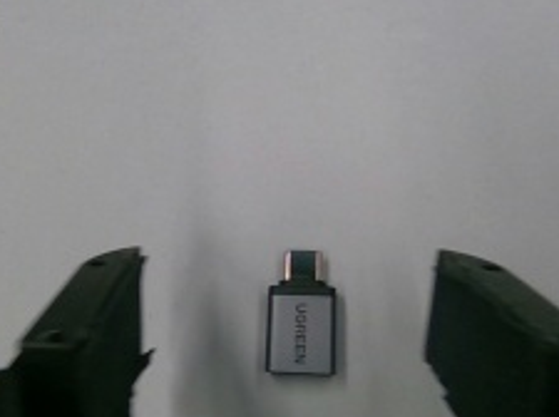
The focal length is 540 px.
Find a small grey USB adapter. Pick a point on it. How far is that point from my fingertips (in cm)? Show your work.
Where the fingertips would meet: at (275, 277), depth ≈ 11.2 cm
Small grey USB adapter: at (301, 318), depth ≈ 11.2 cm
Forward = object depth - fingertip depth = 11.2 - 11.2 = 0.0 cm
Right of the fingertips ≈ 0.6 cm
Down from the fingertips ≈ 0.9 cm
Distance = √(forward² + right² + down²) = √(0.0² + 0.6² + 0.9²) = 1.1 cm
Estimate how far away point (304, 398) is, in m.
0.115
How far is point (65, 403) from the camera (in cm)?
6.5
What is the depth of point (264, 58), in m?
0.138
